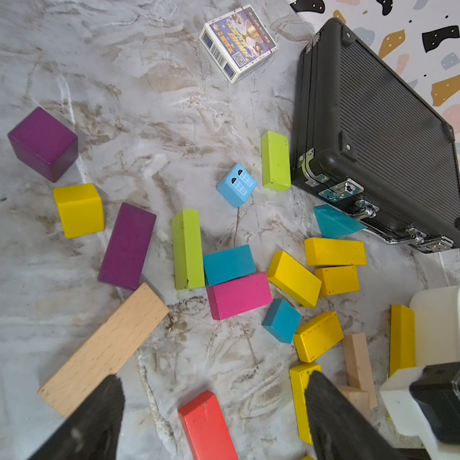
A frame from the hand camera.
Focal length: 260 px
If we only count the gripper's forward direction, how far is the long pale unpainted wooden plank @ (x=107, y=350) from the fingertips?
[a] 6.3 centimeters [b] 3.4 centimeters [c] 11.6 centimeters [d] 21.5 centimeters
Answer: [a] 6.3 centimeters
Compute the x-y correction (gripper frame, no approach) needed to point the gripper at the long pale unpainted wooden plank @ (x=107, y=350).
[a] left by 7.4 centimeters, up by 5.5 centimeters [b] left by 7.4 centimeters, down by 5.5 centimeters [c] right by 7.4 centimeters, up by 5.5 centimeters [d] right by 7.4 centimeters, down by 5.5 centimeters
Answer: [b] left by 7.4 centimeters, down by 5.5 centimeters
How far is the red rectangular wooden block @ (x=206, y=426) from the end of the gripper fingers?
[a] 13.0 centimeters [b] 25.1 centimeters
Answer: [a] 13.0 centimeters
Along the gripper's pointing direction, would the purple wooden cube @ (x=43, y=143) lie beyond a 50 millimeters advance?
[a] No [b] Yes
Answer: [b] Yes
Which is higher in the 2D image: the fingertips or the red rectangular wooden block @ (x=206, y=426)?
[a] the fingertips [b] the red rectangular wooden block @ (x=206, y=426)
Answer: [a] the fingertips
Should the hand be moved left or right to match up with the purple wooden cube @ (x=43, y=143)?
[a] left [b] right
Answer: [a] left
